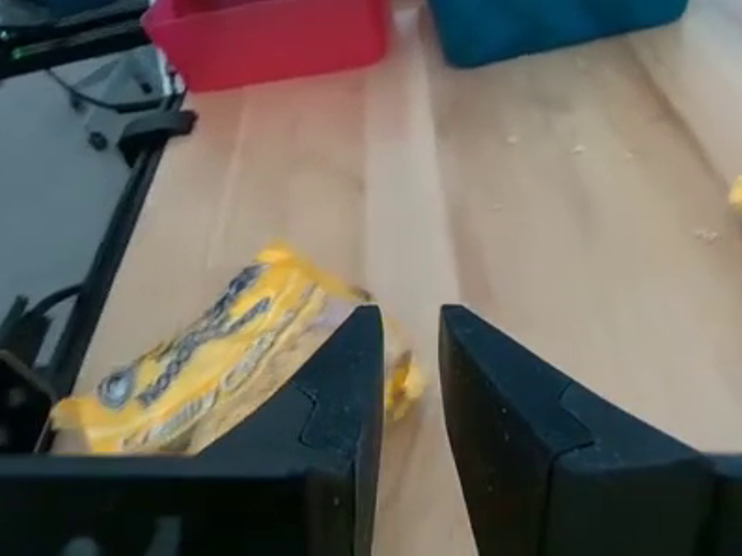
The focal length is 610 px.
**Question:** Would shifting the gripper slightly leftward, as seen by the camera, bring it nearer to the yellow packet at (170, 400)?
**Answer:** Yes.

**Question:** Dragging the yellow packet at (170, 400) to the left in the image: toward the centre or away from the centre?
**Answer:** Away from the centre.

